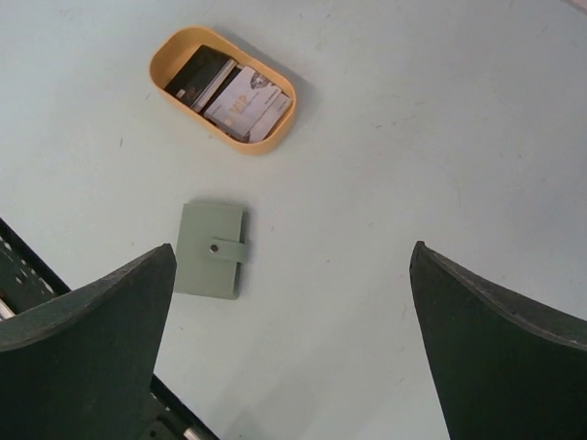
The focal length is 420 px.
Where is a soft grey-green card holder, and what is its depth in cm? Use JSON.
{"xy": [211, 251], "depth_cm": 47.4}
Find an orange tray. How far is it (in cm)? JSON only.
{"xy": [190, 37], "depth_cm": 53.9}
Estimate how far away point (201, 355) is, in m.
0.47
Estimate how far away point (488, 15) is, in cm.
56.5
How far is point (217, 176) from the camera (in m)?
0.52
